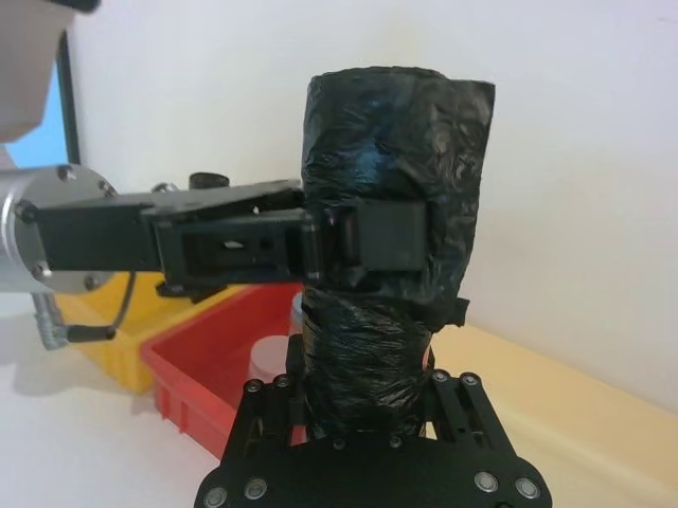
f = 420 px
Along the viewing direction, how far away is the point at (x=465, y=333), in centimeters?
46.0 centimeters
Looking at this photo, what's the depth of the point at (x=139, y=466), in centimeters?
33.4 centimeters
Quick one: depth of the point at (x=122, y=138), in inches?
30.8 inches
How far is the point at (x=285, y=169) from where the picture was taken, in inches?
23.1 inches
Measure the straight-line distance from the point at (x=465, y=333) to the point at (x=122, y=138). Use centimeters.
70.5 centimeters
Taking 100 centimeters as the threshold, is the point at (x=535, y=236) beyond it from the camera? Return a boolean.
False
